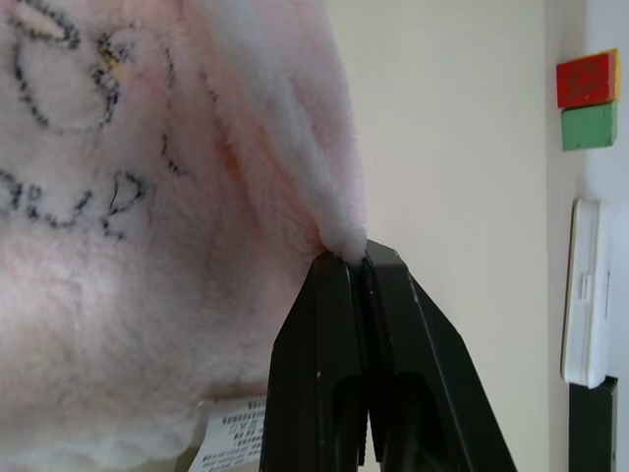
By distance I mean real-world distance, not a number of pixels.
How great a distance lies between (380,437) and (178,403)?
0.164 ft

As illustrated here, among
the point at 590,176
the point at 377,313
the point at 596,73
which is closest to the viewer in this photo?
the point at 377,313

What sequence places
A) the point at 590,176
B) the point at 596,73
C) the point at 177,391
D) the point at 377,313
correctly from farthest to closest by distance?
1. the point at 590,176
2. the point at 596,73
3. the point at 177,391
4. the point at 377,313

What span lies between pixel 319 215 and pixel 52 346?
2.28 inches

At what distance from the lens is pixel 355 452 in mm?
61

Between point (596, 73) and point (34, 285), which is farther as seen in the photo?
point (596, 73)

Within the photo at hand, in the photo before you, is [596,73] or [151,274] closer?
[151,274]

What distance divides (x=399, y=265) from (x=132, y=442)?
0.072m

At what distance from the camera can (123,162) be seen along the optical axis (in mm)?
81

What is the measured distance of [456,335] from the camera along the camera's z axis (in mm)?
66

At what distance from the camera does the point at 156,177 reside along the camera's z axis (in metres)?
0.085

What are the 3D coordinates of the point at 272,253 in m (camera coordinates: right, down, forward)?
(-0.009, 0.005, 0.092)

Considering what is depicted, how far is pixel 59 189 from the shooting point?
0.074 m

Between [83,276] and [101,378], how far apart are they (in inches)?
0.85

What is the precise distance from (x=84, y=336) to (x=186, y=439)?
3.7cm

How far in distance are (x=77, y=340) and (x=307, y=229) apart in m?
0.051

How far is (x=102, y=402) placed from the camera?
0.080m

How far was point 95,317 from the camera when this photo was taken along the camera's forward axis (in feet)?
0.256

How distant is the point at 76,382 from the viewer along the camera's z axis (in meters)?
0.077

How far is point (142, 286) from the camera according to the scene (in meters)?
0.084

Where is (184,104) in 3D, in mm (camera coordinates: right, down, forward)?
(-28, -28, 85)

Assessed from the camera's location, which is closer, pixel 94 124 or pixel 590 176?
pixel 94 124

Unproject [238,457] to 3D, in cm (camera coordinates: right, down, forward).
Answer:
(-1.9, 6.0, 10.2)
